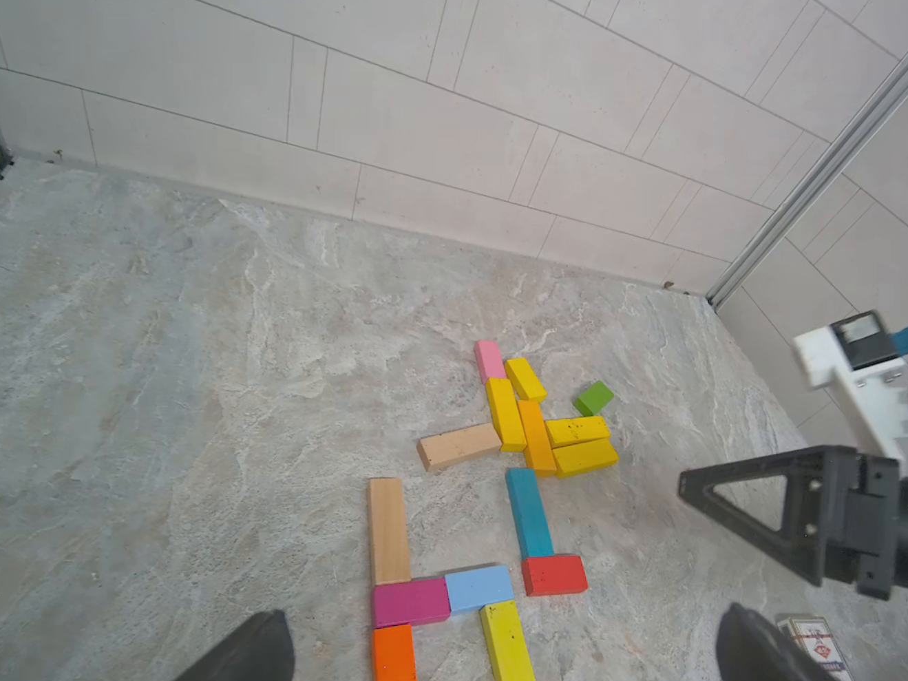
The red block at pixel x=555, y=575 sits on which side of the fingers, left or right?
right
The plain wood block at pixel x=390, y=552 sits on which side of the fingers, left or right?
left
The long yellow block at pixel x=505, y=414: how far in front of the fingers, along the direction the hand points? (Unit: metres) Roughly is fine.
0.38m
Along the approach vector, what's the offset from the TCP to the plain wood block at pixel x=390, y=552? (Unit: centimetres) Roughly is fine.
21cm
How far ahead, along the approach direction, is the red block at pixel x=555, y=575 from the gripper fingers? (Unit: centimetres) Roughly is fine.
24cm
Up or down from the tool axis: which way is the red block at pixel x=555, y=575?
down
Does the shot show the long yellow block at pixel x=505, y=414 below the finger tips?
no
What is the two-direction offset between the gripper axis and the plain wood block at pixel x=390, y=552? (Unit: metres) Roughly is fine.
left 0.09m; down 0.21m
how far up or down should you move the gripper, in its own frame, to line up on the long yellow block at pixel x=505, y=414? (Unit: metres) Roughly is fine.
down 0.19m
